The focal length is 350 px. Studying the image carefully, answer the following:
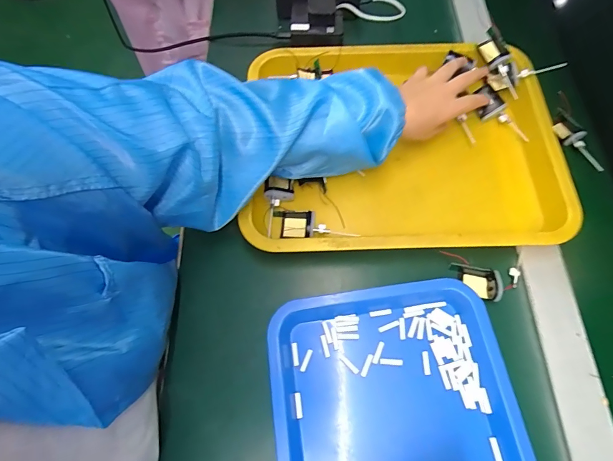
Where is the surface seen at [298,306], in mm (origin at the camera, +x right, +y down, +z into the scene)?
(-8, 78, 364)

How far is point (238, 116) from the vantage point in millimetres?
336

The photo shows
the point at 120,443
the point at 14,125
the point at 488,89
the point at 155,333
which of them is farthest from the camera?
the point at 488,89

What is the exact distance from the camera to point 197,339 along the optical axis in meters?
0.382

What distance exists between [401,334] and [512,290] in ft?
0.445

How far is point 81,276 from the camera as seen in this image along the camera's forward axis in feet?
0.714

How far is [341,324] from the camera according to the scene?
376 mm

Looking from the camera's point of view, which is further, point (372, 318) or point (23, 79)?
point (372, 318)

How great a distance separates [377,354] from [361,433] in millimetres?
75

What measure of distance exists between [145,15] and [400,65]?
25.05 inches

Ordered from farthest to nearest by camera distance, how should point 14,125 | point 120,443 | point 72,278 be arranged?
point 120,443, point 72,278, point 14,125

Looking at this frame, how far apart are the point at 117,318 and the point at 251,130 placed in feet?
0.649

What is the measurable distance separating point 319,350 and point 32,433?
0.783 ft

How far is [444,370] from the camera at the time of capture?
0.355m

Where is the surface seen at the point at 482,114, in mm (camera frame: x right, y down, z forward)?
(239, -156, 466)

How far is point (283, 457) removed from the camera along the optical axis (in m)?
0.334

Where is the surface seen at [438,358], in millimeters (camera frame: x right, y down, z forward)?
(137, 132, 360)

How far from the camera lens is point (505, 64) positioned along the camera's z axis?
46.6cm

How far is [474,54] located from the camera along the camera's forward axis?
48.7 cm

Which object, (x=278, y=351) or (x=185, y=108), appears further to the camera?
(x=278, y=351)

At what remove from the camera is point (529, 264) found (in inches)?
15.64

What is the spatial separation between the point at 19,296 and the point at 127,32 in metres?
0.892

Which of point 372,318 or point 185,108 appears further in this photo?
point 372,318
